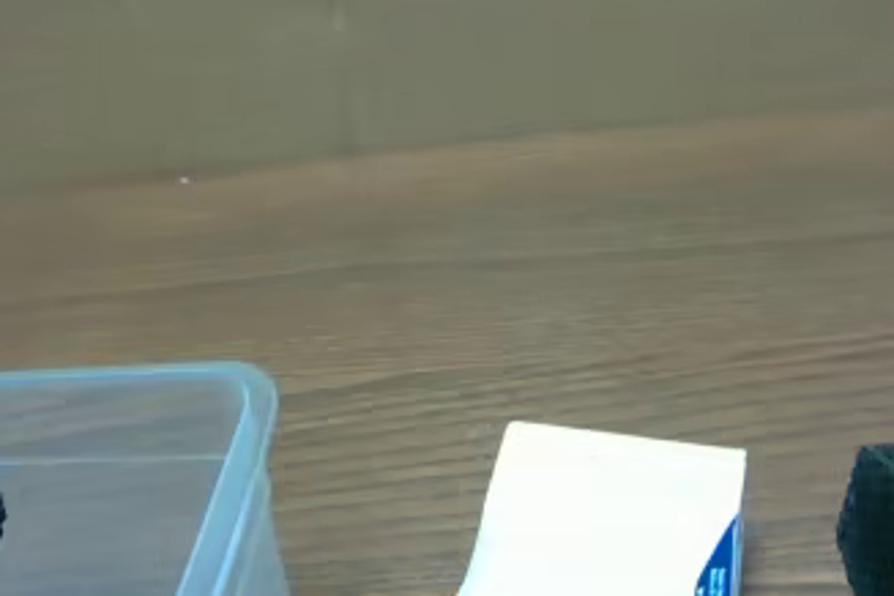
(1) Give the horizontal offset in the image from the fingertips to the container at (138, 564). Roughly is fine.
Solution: 0.10 meters to the left.
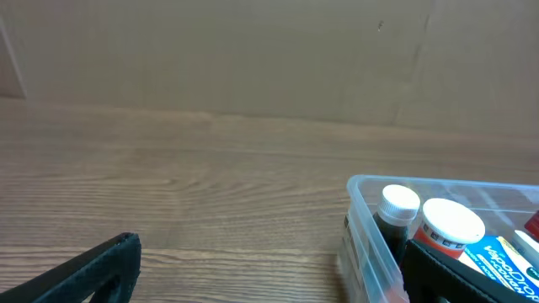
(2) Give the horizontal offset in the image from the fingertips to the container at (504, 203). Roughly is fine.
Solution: 0.25 meters to the right.
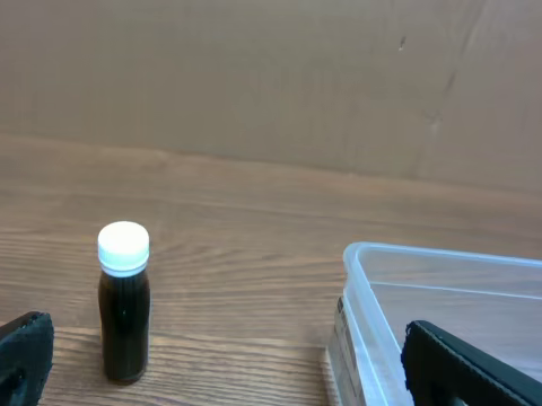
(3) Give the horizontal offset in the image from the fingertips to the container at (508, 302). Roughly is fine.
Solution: 0.23 meters to the right.
